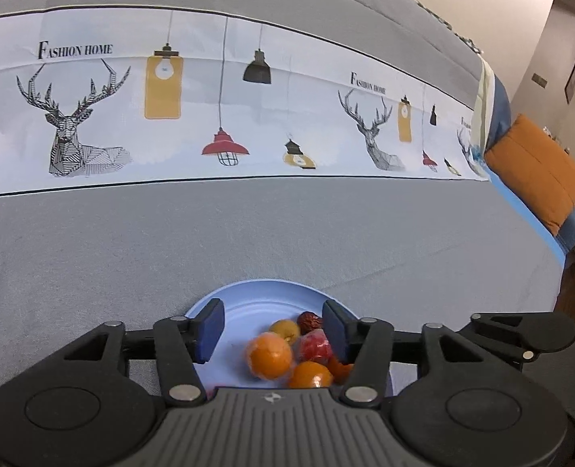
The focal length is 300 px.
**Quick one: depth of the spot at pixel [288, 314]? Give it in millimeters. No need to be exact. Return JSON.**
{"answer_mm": 285}

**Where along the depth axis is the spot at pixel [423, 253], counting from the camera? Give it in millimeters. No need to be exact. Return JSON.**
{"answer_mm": 460}

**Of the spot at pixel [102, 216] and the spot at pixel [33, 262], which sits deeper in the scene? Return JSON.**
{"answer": "spot at pixel [102, 216]"}

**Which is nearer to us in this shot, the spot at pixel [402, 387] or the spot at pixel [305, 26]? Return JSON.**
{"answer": "spot at pixel [402, 387]"}

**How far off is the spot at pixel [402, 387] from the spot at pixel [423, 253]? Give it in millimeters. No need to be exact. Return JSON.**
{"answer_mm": 260}

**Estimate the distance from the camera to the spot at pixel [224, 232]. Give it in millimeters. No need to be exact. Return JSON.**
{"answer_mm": 348}

